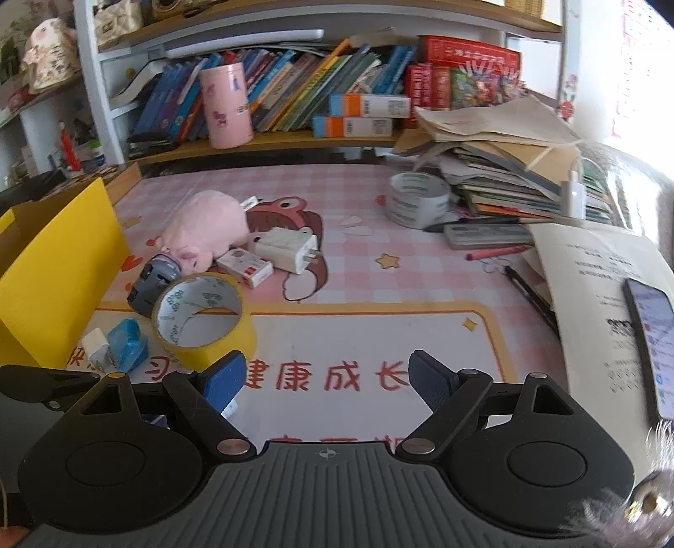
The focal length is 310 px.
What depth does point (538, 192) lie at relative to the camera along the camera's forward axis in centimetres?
34.0

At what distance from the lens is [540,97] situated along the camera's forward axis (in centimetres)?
42.0

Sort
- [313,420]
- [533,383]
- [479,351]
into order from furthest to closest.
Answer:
[479,351], [313,420], [533,383]

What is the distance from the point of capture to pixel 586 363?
17.0 cm

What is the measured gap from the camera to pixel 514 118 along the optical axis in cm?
36.9

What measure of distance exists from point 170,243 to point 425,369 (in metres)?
0.26

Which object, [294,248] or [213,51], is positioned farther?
[213,51]

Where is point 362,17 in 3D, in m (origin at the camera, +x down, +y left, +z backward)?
(-0.541, -0.077, -0.477)

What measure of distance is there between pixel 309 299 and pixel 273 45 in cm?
49.5

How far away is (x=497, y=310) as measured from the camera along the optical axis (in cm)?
26.5

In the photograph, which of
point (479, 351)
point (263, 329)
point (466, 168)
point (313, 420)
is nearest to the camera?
point (313, 420)

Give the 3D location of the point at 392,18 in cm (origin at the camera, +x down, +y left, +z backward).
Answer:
(-55.2, -14.3, -48.3)

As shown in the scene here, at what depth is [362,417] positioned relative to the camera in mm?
202

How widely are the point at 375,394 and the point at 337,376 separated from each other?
0.104ft

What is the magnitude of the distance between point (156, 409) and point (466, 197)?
0.42 metres

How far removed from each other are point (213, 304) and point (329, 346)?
0.381 ft

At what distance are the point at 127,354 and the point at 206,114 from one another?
0.46 m

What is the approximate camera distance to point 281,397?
0.708 ft

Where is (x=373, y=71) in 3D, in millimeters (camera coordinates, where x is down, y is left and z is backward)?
(-389, -90, -488)

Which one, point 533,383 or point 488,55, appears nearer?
point 533,383

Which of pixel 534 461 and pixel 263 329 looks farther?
pixel 263 329

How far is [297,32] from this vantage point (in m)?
0.43

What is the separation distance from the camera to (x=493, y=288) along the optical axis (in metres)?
0.29
